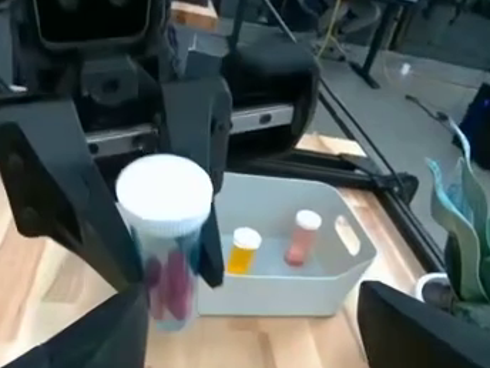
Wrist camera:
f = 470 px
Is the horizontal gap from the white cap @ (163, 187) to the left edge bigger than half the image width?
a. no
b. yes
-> a.
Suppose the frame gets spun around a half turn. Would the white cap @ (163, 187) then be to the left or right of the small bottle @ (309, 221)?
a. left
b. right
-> b.
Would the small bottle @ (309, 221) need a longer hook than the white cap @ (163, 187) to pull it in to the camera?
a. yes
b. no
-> a.
